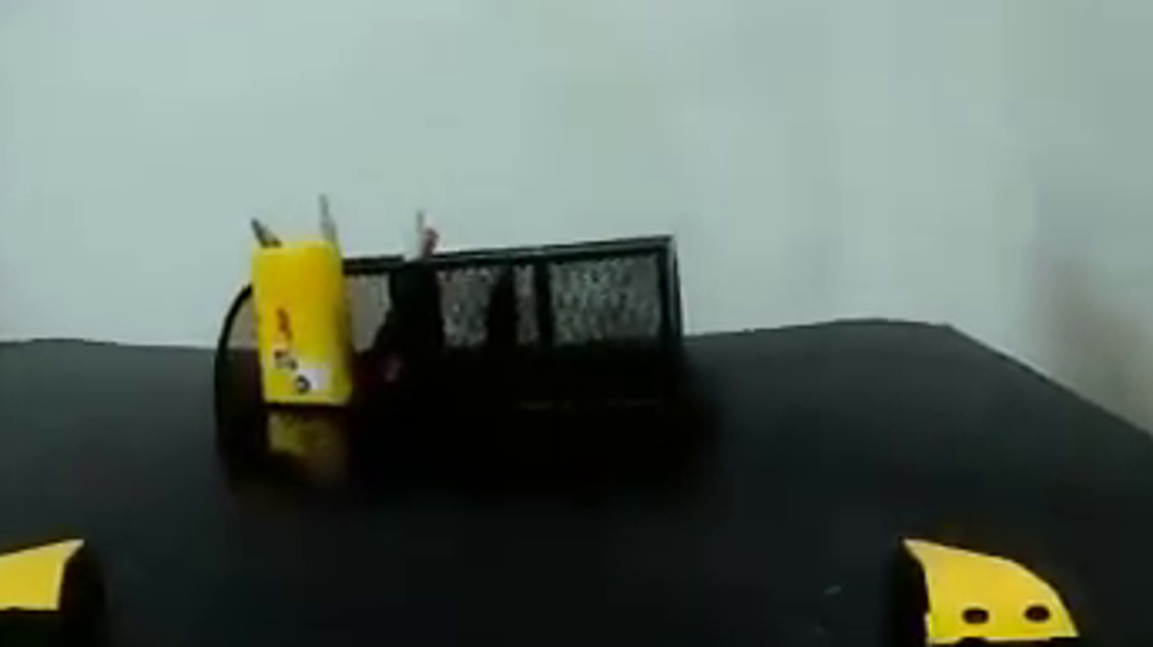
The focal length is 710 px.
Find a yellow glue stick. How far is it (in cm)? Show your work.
Pixel: (303, 326)
Opposite edges: (295, 243), (307, 404)
Apparent size = √((307 − 295)² + (404 − 243)²) = 161 px
Physical size ≈ 8.2 cm
Depth = focal length × physical size / apparent size = 710 × 8.2 / 161 = 36.2 cm
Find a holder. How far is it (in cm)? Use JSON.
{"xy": [514, 320], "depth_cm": 38.3}
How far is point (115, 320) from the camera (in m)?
0.80
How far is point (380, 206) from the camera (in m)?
0.69
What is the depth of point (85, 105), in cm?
80.2
